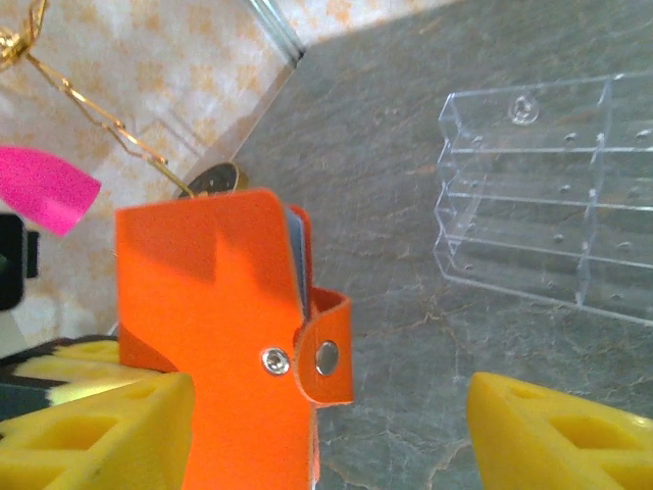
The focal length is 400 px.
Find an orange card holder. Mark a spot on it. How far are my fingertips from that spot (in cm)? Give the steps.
Where the fingertips would meet: at (332, 391), depth ≈ 9.3 cm
Orange card holder: at (211, 310), depth ≈ 12.5 cm
Forward = object depth - fingertip depth = 12.5 - 9.3 = 3.2 cm
Right of the fingertips ≈ -3.8 cm
Down from the fingertips ≈ -1.4 cm
Distance = sqrt(forward^2 + right^2 + down^2) = sqrt(3.2^2 + (-3.8)^2 + (-1.4)^2) = 5.2 cm
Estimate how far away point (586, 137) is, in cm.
24.3
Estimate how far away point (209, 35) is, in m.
0.706
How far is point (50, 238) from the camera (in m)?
0.580
